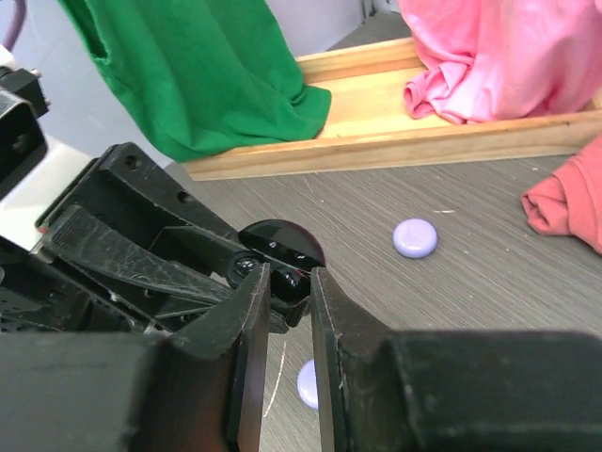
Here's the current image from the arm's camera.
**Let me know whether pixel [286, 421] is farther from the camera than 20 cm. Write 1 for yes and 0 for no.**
1

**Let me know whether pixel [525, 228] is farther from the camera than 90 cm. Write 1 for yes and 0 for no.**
0

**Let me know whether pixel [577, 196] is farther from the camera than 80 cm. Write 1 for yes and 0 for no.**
0

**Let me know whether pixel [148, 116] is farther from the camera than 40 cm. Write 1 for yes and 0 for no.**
1

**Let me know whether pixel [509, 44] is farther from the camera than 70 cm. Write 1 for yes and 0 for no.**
0

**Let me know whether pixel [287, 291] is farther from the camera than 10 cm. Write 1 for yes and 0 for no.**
1

